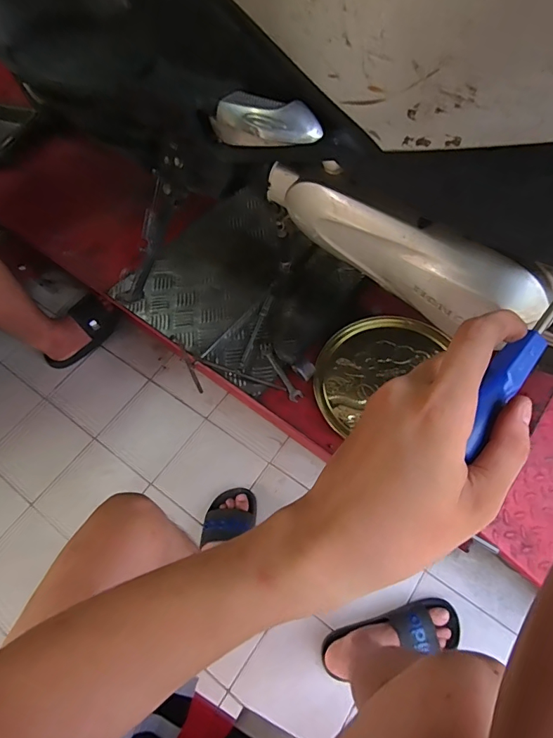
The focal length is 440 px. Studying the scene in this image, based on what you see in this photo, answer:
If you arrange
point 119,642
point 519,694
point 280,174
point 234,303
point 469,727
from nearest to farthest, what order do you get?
point 119,642, point 519,694, point 469,727, point 280,174, point 234,303

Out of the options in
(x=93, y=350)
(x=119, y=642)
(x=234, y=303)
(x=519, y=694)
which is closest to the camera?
(x=119, y=642)

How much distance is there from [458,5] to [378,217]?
0.808 ft

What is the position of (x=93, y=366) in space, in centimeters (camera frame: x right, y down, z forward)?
(-49.9, -0.5, 119.8)

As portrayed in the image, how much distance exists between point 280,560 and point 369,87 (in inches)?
13.23

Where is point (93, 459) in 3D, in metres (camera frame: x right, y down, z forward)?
(-0.444, 0.220, 1.064)

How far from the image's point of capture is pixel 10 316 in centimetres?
101.1

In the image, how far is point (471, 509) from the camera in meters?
0.192

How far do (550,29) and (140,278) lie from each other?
60.2 cm

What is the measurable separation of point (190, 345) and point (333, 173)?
1.394 ft

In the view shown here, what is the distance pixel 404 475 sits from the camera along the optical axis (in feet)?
0.625

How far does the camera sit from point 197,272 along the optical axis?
0.943 m

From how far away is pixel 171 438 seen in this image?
1.080 meters

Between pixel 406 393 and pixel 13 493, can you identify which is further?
pixel 13 493

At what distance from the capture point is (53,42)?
83.0 centimetres

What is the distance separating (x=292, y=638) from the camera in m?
0.845

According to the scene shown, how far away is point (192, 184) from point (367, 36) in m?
0.406

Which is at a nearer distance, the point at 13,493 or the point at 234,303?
the point at 234,303

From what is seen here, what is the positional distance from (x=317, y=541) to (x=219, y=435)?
0.888 m

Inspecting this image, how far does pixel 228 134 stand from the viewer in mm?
429

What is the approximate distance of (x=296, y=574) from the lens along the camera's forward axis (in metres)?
0.197

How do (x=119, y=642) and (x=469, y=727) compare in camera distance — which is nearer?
(x=119, y=642)

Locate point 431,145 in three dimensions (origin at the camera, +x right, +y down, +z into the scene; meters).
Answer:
(0.123, -0.177, 0.349)
